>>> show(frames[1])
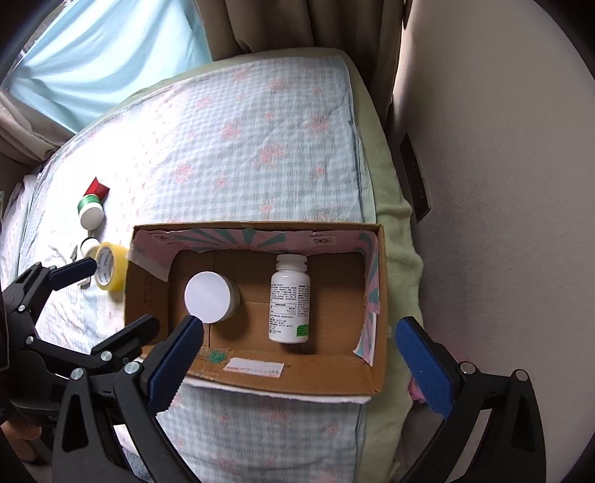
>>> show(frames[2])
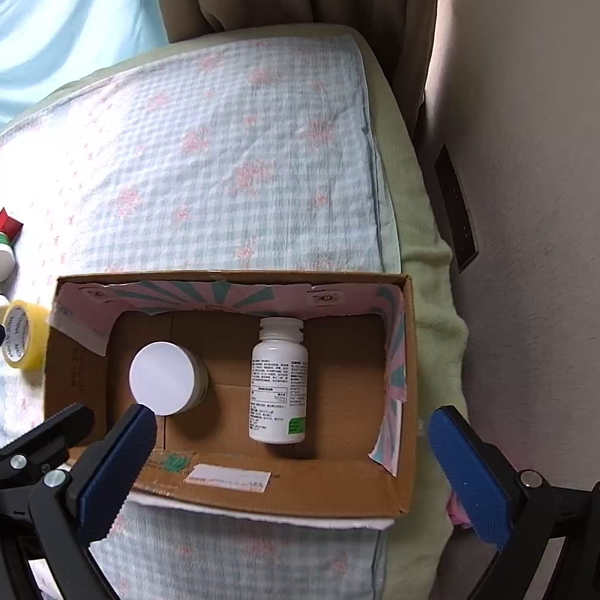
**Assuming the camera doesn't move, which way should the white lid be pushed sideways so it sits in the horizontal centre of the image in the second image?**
right

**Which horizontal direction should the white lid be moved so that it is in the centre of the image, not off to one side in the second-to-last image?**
right

